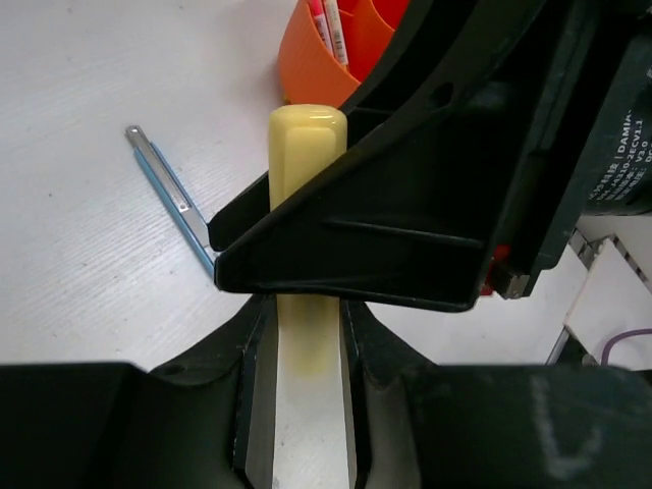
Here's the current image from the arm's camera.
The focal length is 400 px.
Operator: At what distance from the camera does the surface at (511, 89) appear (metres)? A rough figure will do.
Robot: The surface at (511, 89) sits about 0.10 metres away.
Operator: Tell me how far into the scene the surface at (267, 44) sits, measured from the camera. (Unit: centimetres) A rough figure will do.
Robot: Close to 40 centimetres.
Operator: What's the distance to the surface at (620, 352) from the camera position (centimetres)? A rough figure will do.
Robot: Its depth is about 51 centimetres.
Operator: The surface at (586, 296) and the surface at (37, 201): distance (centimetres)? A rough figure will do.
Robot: Somewhere around 60 centimetres.
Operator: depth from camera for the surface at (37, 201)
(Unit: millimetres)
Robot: It's roughly 271 millimetres from the lens.
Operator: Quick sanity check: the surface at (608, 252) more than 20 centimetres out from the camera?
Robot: Yep.
